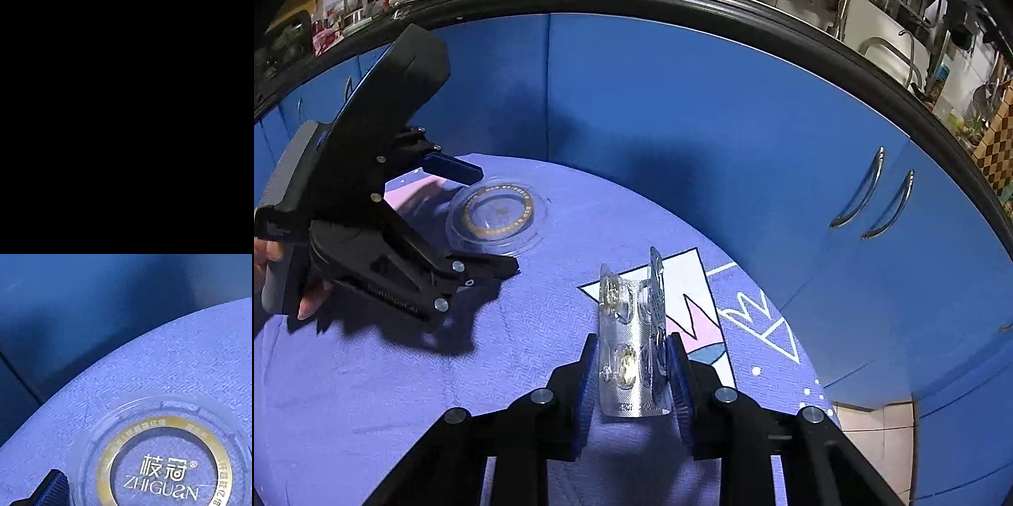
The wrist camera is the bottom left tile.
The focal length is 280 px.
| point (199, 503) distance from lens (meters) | 0.103 |
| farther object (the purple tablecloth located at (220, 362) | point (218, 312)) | point (218, 312) |
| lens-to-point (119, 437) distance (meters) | 0.130 |
